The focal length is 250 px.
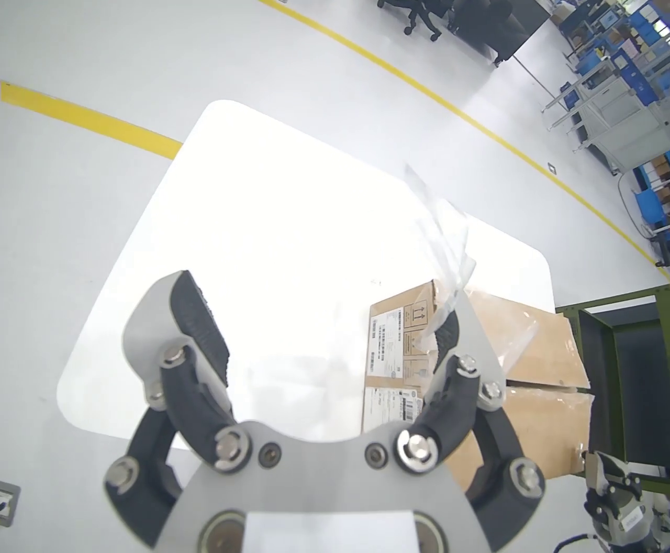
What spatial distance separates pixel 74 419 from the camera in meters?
0.274

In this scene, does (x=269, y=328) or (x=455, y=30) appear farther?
(x=455, y=30)

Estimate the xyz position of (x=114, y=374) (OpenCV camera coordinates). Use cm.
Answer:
(-26.9, 12.1, 30.3)

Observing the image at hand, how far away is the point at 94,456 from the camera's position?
0.661 meters

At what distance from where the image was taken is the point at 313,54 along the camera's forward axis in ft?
5.129

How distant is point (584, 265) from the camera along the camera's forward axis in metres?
2.152

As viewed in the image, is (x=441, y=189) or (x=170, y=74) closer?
(x=170, y=74)

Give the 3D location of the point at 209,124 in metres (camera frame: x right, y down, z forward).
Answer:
(-0.216, -0.287, 0.451)

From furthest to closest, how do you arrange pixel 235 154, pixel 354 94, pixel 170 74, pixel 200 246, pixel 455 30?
pixel 455 30 → pixel 354 94 → pixel 170 74 → pixel 235 154 → pixel 200 246

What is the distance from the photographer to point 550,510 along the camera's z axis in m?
1.252

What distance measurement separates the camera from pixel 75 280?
2.594 ft

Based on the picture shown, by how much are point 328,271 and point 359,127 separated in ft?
4.686

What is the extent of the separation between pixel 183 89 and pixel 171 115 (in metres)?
0.188

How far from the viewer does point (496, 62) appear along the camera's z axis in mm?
2667

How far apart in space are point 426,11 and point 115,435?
3.582 metres

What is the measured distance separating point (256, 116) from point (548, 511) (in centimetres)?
230.0

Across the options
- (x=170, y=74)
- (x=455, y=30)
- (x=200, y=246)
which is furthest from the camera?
(x=455, y=30)

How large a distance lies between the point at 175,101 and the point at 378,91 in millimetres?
1315

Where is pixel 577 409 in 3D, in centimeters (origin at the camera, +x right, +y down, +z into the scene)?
(38.2, 19.7, 34.6)

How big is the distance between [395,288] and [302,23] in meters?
2.121

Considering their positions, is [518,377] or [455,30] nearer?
[518,377]

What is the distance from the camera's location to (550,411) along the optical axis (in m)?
0.324

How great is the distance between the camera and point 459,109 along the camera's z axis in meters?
2.053
